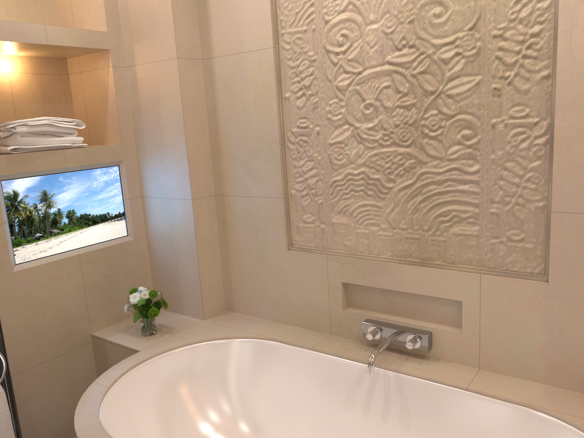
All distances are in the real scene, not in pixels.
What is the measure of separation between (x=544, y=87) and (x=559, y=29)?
169 millimetres

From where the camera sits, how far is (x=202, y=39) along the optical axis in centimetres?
234

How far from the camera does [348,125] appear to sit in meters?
2.01

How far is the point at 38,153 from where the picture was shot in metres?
2.15

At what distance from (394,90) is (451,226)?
54cm

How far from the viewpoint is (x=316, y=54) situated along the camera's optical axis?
203 centimetres

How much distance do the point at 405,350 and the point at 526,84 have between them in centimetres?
108

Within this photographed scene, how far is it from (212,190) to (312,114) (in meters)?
0.68

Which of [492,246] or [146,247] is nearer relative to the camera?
[492,246]

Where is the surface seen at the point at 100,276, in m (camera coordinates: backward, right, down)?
(-2.43, -0.92, 0.27)

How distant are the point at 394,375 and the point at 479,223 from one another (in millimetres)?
642

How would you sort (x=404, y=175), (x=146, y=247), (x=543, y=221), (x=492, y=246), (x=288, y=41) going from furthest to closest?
1. (x=146, y=247)
2. (x=288, y=41)
3. (x=404, y=175)
4. (x=492, y=246)
5. (x=543, y=221)

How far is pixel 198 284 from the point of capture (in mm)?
2463

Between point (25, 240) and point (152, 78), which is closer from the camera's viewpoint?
point (25, 240)

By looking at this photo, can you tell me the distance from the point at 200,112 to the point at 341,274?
39.7 inches

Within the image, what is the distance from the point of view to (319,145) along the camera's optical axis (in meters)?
2.11

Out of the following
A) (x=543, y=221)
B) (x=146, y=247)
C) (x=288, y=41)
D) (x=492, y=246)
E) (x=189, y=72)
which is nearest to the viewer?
(x=543, y=221)

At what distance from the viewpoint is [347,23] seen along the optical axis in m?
1.93

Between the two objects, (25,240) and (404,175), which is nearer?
(404,175)

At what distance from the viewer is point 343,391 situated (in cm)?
200

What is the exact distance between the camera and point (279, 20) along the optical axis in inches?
82.8

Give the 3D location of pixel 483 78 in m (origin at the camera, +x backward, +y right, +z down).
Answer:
(-1.68, 0.64, -0.47)

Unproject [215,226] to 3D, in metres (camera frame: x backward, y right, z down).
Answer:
(-2.51, -0.38, 0.04)
